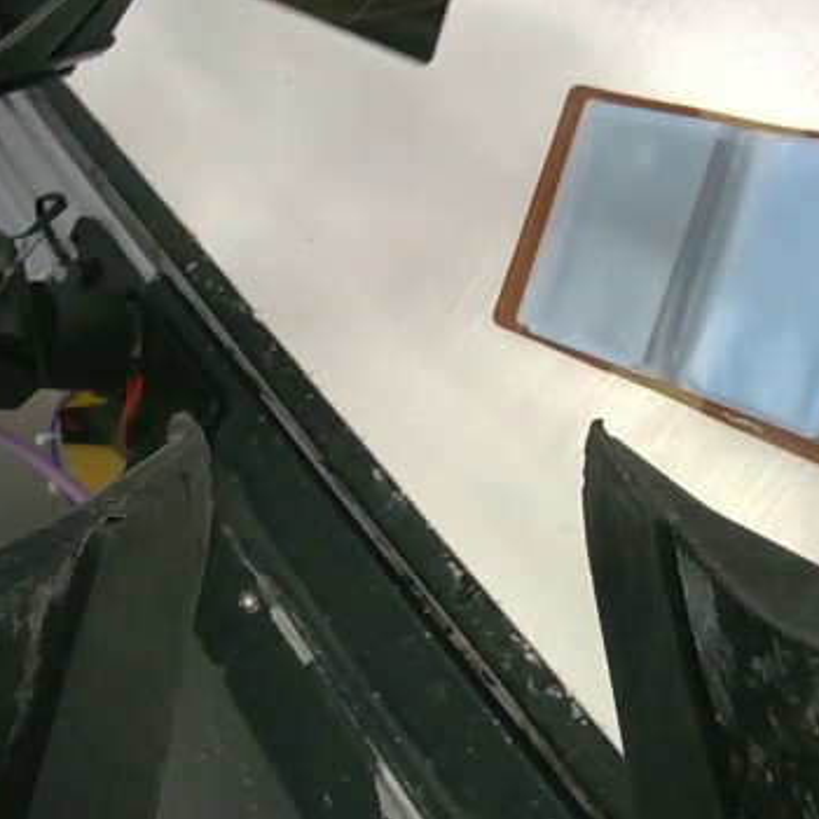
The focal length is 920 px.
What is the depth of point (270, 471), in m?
0.48
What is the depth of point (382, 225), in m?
0.44
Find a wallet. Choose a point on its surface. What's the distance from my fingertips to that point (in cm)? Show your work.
Where the fingertips would meet: pixel (394, 459), depth ≈ 14.9 cm
Wallet: pixel (749, 267), depth ≈ 31.3 cm
Forward = object depth - fingertip depth = 31.3 - 14.9 = 16.4 cm
Right of the fingertips ≈ 11.4 cm
Down from the fingertips ≈ -4.3 cm
Total distance = sqrt(forward^2 + right^2 + down^2) = sqrt(16.4^2 + 11.4^2 + (-4.3)^2) = 20.4 cm
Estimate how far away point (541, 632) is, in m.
0.37
